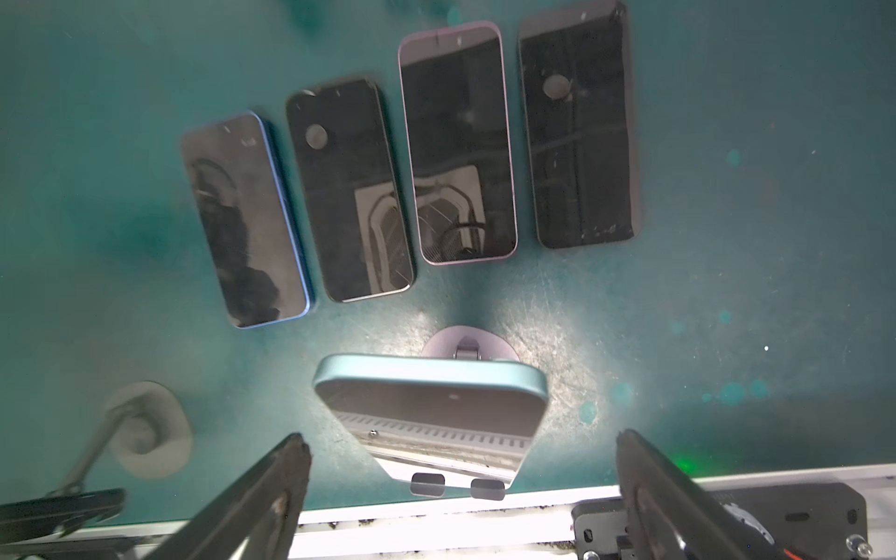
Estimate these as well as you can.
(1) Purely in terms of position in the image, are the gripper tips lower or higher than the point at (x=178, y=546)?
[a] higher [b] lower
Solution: a
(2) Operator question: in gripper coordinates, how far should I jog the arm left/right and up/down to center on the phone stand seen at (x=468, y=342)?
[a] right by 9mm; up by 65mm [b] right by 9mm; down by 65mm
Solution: b
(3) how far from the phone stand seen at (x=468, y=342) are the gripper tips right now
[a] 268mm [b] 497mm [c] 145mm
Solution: c
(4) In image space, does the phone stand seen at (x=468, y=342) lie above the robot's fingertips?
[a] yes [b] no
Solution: a
